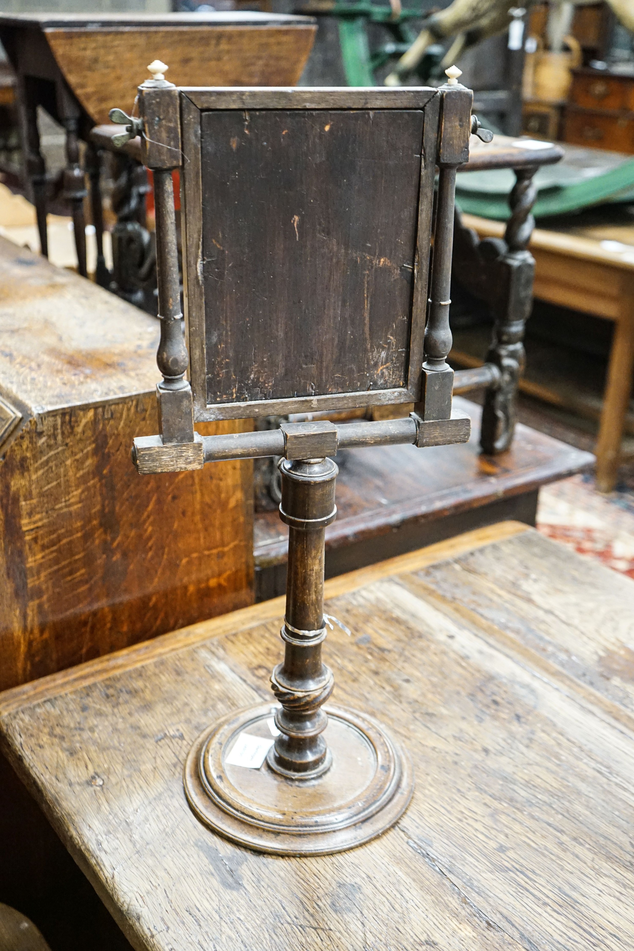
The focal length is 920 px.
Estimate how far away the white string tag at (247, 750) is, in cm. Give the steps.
Edge pixels: (226, 762), (274, 740)
Actual size ~ 6.3 cm
Apparent size = sqrt((274 - 226)**2 + (762 - 740)**2) = 53 px
Distance from the camera = focal length * actual size / apparent size = 920 * 6.3 / 53 = 109.4 cm
